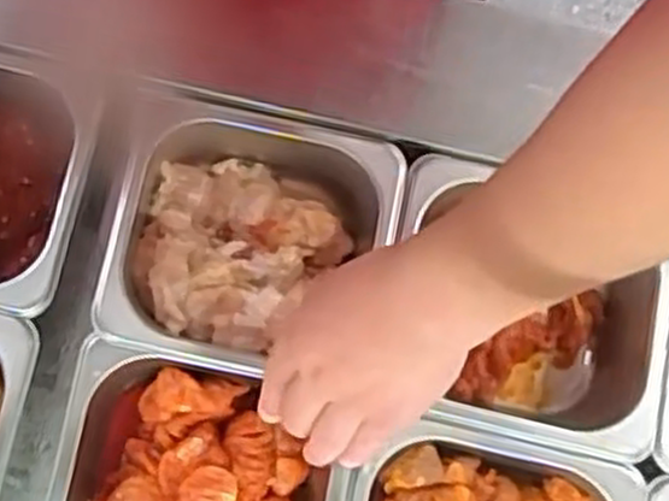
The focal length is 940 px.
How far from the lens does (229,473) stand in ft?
1.94

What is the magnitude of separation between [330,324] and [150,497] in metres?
0.18

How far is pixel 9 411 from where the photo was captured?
21.85 inches

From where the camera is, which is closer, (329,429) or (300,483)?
(329,429)

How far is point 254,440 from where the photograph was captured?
1.971ft

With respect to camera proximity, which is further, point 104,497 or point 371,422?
point 104,497

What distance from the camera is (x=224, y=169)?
64.5 centimetres

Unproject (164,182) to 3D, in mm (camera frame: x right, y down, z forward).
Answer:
(-113, -45, 617)

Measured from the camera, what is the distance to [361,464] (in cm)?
56.4

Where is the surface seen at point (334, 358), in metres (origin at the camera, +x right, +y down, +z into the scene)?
(-0.001, 0.056, 0.499)

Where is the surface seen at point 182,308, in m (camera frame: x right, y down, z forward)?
(-0.100, 0.039, 0.612)

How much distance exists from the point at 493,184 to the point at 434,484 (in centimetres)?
25.0

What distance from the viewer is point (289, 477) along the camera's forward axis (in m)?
0.61

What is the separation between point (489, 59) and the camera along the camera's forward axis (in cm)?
63.4

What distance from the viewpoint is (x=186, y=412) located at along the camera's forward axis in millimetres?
593

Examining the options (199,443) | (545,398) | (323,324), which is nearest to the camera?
(323,324)

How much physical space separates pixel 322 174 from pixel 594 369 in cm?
22.2

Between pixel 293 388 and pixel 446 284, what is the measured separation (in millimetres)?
133

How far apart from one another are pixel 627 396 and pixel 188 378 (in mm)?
287

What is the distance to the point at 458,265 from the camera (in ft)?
1.43

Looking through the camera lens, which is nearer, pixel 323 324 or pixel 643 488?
pixel 323 324

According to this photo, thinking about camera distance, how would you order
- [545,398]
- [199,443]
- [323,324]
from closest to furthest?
[323,324], [199,443], [545,398]

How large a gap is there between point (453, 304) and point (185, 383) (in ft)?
0.71
